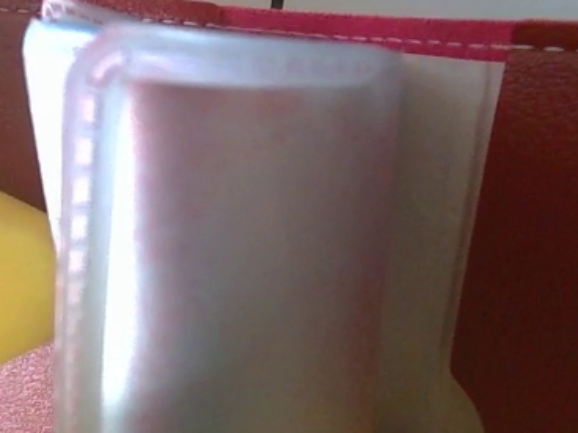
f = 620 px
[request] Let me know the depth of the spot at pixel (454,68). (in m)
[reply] 0.073 m
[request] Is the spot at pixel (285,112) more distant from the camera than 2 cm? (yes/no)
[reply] yes
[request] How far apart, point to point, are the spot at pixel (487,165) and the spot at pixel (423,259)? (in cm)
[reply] 1.3 cm
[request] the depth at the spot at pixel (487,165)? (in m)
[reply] 0.073 m
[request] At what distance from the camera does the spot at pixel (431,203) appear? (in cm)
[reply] 7.6 cm
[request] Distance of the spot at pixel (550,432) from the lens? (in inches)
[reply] 2.9 in
